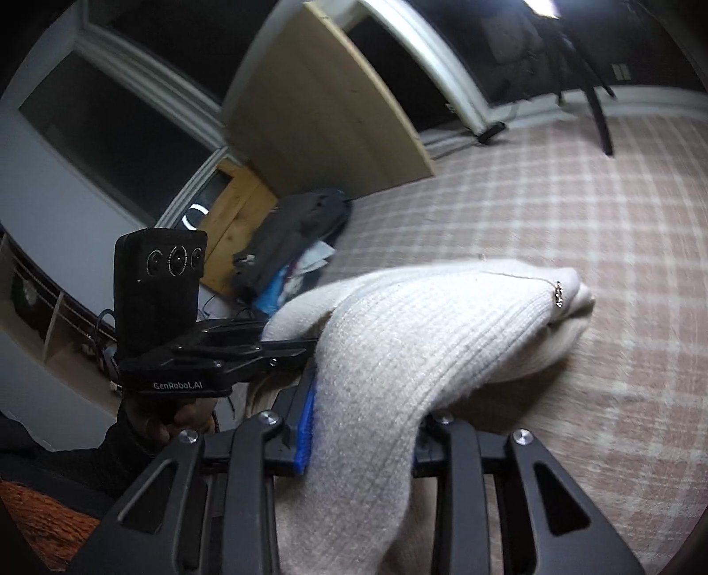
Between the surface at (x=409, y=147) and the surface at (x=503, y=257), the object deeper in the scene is the surface at (x=409, y=147).
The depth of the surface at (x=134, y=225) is 0.698m.
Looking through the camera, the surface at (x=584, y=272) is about 0.175m away.
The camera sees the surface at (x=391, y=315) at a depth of 0.094m.
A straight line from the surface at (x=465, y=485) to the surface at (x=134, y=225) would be 1.064m long.
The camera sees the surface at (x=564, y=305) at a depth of 0.105m.
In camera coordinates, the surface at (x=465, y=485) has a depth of 0.051m.
